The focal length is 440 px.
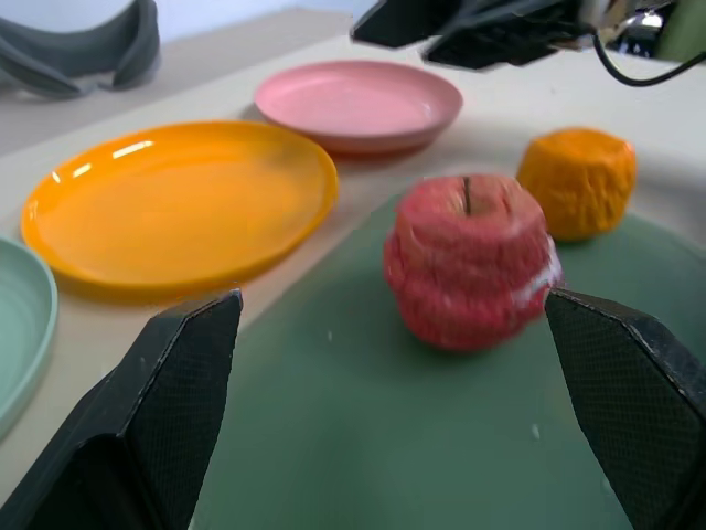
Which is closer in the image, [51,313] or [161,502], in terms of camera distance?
[161,502]

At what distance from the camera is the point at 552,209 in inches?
9.64

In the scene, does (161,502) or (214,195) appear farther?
(214,195)

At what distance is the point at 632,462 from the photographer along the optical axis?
71 mm

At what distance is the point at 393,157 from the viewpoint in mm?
358

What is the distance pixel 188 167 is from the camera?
33.5 centimetres

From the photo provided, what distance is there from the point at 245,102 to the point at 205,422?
0.431m

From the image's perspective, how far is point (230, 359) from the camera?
0.091m

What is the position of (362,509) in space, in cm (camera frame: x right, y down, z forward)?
(0.3, 8.3, 14.9)

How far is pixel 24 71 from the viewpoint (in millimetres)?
416

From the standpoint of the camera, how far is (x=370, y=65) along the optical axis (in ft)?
1.531

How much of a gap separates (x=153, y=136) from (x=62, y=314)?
17.3 cm

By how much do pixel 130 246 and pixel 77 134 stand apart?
0.205m

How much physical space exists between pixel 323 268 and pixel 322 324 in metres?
0.043

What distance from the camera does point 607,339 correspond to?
0.077m

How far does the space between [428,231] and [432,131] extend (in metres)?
0.212

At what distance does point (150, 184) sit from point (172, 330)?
0.279m

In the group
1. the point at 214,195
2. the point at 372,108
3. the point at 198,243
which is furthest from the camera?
the point at 372,108

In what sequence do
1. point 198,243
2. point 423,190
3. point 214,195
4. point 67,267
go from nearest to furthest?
point 423,190 < point 67,267 < point 198,243 < point 214,195

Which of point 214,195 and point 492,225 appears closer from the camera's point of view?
point 492,225

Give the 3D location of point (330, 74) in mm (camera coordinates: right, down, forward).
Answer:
(-24, -207, 465)

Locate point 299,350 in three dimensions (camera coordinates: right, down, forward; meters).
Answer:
(-0.025, 0.039, 0.203)

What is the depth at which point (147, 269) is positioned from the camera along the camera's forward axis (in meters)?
0.243
